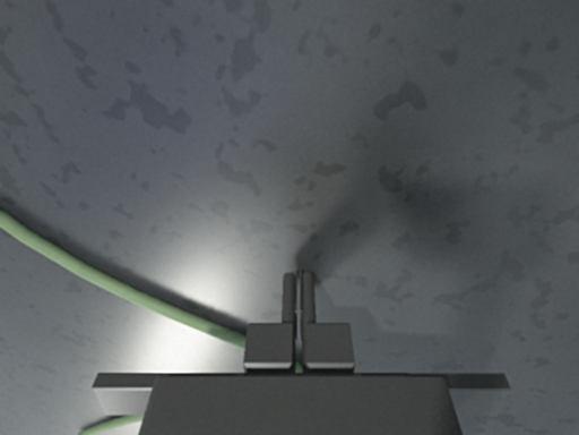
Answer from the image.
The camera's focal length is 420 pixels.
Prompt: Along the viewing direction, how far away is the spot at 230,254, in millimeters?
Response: About 173mm.

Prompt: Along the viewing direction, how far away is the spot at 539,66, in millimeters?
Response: About 103mm.

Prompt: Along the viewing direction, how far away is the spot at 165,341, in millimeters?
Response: About 231mm.

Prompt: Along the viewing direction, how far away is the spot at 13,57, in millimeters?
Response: About 136mm.

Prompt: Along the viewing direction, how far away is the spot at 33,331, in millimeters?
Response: About 260mm.

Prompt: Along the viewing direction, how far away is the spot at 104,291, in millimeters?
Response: About 213mm.

